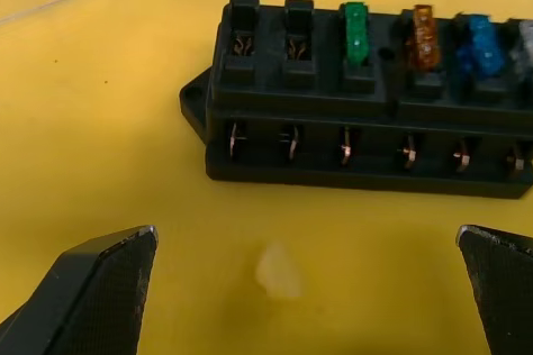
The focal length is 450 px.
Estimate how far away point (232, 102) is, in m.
0.111
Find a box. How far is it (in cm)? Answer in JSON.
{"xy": [373, 94], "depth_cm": 11.0}
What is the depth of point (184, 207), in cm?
12.6
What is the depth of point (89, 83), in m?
0.144
